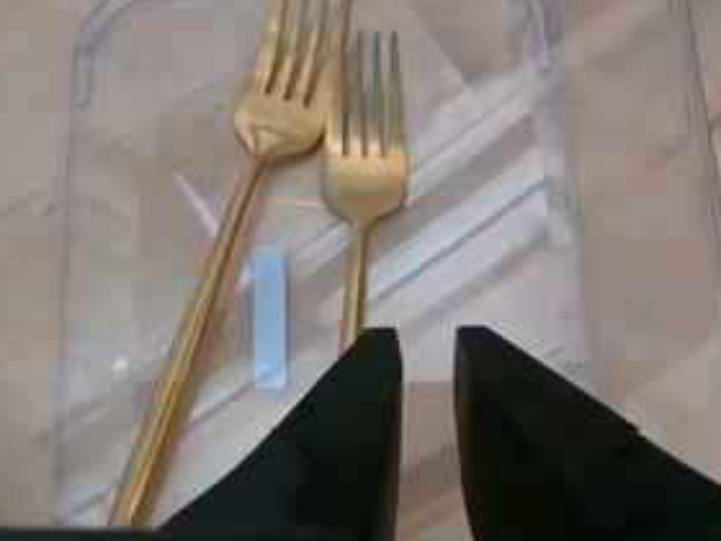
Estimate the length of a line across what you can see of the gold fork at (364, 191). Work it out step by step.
True size: about 8.2 cm
Opposite edges: (364, 32), (364, 305)
Size in the image = 305 - 32 = 273 px
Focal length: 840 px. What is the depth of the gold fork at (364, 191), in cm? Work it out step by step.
Distance from the camera = focal length * true size / size in the image = 840 * 8.2 / 273 = 25.2 cm
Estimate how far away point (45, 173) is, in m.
0.251
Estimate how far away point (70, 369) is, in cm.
23.5
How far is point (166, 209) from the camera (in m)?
0.244
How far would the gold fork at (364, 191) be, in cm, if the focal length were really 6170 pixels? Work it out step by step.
Distance from the camera = focal length * true size / size in the image = 6170 * 8.2 / 273 = 185.3 cm
